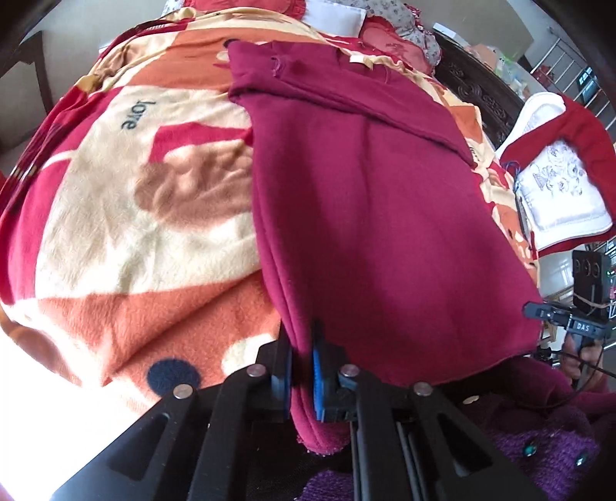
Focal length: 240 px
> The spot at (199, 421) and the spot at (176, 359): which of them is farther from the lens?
spot at (176, 359)
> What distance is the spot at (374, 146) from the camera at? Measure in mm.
241
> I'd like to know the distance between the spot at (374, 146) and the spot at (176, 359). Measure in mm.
280
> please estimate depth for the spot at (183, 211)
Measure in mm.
156
